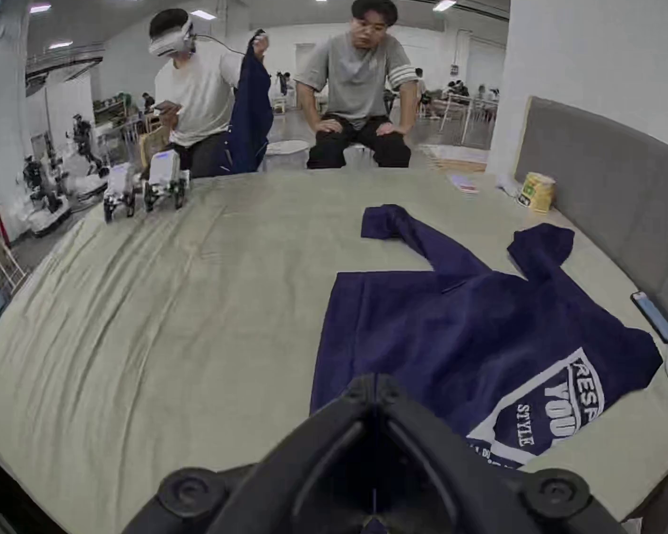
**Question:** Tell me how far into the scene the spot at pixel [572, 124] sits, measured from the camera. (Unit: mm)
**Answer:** 553 mm

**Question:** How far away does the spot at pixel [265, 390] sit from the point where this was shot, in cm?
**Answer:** 32.1 cm

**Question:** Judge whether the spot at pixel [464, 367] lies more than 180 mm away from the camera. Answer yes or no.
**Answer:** yes

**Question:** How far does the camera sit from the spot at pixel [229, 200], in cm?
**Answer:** 78.4 cm

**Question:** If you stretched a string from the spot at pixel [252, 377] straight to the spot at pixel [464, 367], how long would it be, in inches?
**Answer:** 11.1 in

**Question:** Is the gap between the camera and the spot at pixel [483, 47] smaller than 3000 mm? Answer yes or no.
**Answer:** no

